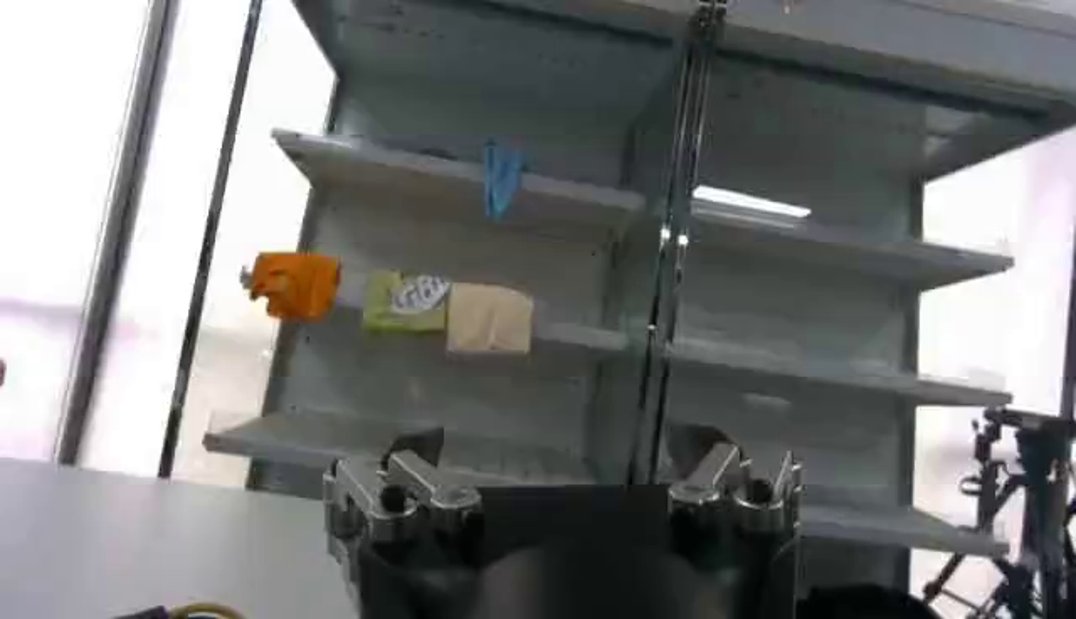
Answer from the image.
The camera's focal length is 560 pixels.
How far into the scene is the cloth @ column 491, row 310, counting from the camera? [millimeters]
1265 mm

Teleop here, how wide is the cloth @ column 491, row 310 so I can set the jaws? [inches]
7.4 in

